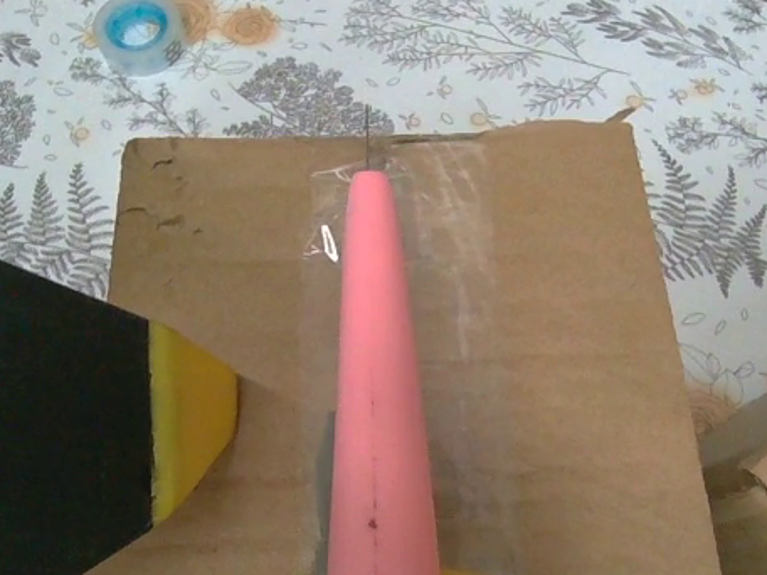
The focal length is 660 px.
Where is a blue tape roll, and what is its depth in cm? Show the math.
Pixel: (138, 31)
Edge pixels: (95, 33), (182, 33)
Span in pixels = 182 - 95 = 87 px
Actual span ≈ 5.2 cm
Distance = focal length × actual span / span in pixels = 660 × 5.2 / 87 = 39.4 cm
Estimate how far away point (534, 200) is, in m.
0.165
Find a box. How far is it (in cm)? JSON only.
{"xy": [567, 476], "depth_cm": 14.5}
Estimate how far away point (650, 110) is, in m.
0.368
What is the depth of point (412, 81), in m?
0.374
